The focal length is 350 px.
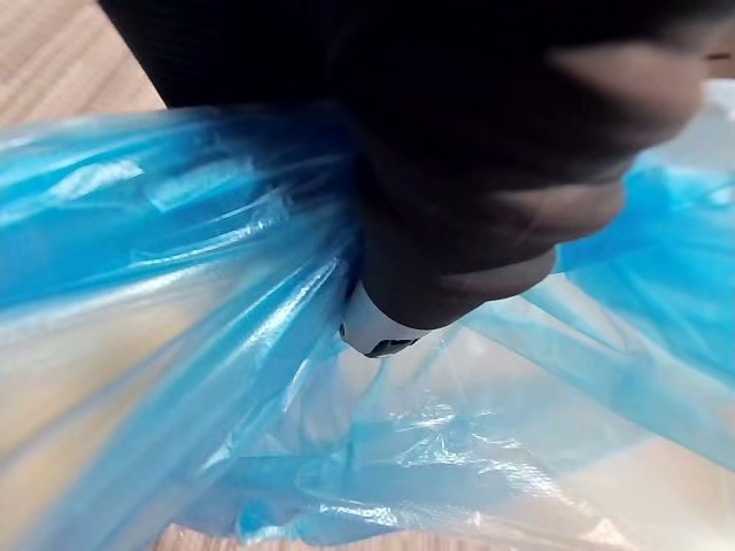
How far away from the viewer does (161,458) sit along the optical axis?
124 mm

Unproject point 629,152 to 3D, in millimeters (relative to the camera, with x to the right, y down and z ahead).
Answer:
(37, -19, 50)

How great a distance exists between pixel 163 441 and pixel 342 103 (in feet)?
0.405

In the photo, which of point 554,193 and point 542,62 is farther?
point 554,193

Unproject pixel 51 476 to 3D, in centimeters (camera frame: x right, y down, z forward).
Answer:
(-10.5, 6.2, 11.1)

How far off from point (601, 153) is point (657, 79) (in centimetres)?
1.0

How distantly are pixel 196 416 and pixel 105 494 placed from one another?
38mm

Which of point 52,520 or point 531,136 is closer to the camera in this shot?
point 531,136

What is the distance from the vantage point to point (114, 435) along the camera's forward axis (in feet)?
0.376

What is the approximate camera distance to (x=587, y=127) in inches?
1.74

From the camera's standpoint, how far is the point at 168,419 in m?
0.118

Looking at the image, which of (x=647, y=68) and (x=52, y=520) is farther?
(x=52, y=520)

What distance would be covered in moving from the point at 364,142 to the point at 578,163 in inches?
1.74

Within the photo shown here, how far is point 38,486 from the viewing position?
0.112m

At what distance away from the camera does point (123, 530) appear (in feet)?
0.409

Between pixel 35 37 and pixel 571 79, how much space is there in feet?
2.742

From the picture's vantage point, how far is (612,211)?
6.5 cm

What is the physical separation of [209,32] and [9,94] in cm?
66.7

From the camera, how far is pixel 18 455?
0.105 meters

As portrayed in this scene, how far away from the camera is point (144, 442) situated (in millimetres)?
118

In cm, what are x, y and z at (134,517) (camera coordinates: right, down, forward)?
(-8.9, 8.5, 12.7)
